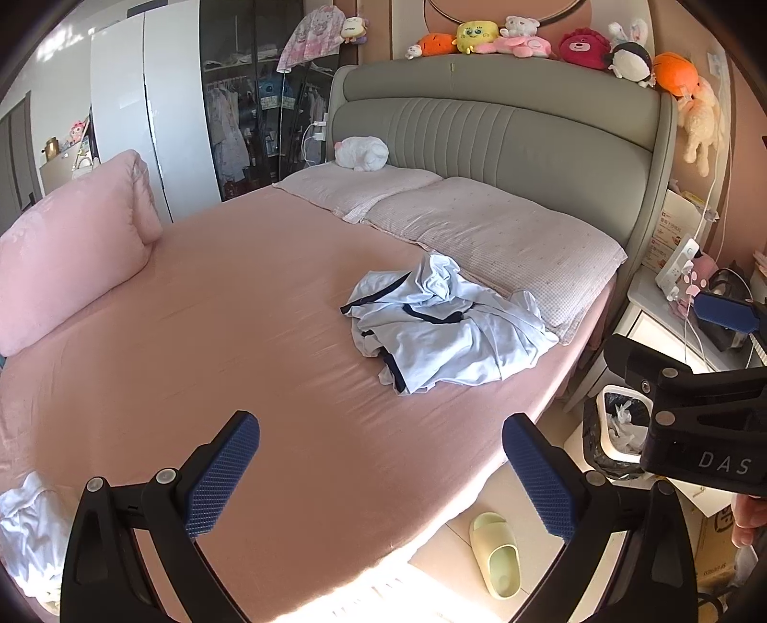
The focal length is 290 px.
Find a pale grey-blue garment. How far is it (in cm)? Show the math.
Position in the image: (496, 336)
Edge pixels: (428, 254), (467, 385)
Size in the image = sqrt((467 - 428)^2 + (385 - 254)^2) = 137 px
Physical size ≈ 19.7 cm
Depth = focal length * physical size / size in the image = 290 * 19.7 / 137 = 41.7 cm
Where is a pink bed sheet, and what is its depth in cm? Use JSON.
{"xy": [230, 321], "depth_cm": 51.4}
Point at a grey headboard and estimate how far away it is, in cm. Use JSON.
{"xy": [579, 141], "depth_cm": 56.7}
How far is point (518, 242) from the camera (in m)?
0.600
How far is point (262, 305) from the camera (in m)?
0.546
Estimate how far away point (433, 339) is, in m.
0.394
